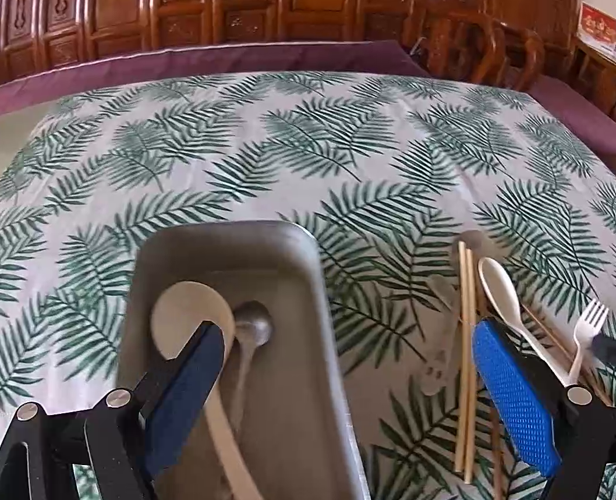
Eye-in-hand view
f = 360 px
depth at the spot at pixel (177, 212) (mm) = 324
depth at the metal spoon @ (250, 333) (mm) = 244
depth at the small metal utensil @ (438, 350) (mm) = 240
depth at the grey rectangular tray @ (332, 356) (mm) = 186
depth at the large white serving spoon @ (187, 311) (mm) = 228
